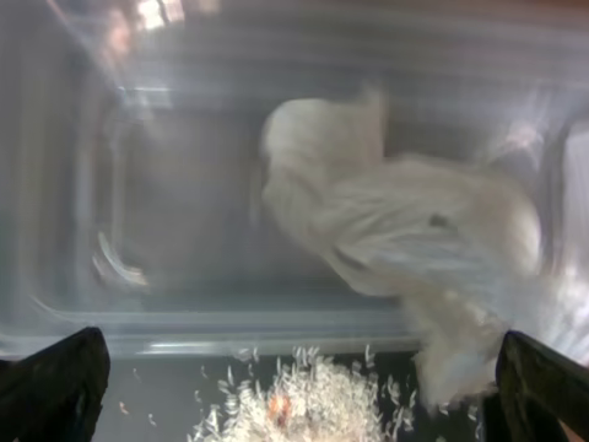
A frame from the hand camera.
line length the point at [36, 381] to the point at [260, 58] (cm):
20.5
distance from camera to the point at [1, 341] (cm):
12.6
measured depth of the point at [36, 381] (cm):
7.2
